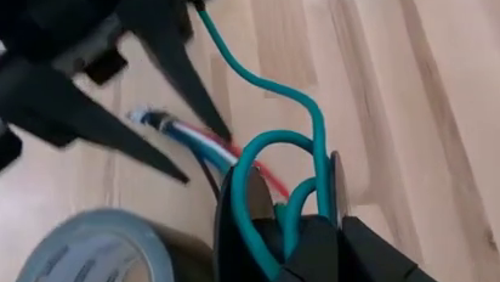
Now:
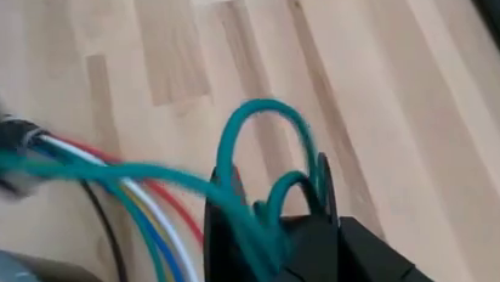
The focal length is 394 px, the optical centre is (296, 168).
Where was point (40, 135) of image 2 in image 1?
[172, 122]
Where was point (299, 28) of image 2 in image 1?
[407, 15]
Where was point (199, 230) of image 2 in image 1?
hidden
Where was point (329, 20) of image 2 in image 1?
[440, 4]
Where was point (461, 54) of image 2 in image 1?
out of view
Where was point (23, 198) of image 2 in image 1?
[157, 175]
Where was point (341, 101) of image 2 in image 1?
[449, 88]
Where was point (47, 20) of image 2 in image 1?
hidden
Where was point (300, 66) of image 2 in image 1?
[406, 53]
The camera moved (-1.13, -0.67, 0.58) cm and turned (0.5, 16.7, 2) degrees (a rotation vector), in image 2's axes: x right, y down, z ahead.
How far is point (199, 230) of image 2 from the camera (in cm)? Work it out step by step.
Same point in image 1: hidden, so can't triangulate
Depth by eye ≈ 25.9 cm
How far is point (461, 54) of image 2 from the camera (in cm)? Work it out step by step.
Same point in image 1: out of view, so can't triangulate
Depth by eye ≈ 31.2 cm
